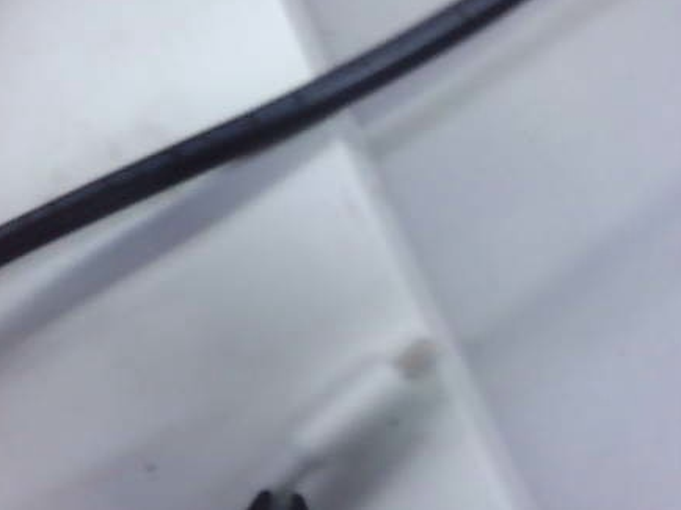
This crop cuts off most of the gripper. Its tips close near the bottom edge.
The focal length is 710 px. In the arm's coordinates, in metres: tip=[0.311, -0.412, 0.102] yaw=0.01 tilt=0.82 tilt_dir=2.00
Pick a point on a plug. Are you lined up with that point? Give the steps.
Plug: pixel (361, 407)
Going straight down, the gripper lands at: (331, 490)
Error right in the picture ≈ 0.004 m
Error up in the picture ≈ 0.012 m
Picture right, in the arm's axes = (cos(yaw), sin(yaw)) = (cos(0.01), sin(0.01)) = (1.000, 0.010)
Picture up, in the arm's axes = (-sin(yaw), cos(yaw)) = (-0.010, 1.000)
Move = error right × picture right + error up × picture up = 0.004 × (1.000, 0.010) + 0.012 × (-0.010, 1.000) = (0.004, 0.012) m
Goal = tip + move = (0.311, -0.412) + (0.004, 0.012) = (0.315, -0.400) m
Distance to move = √(0.004² + 0.012²) = 0.013 m
Lined up (within 0.02 m)? 0.013 < 0.02, so yes
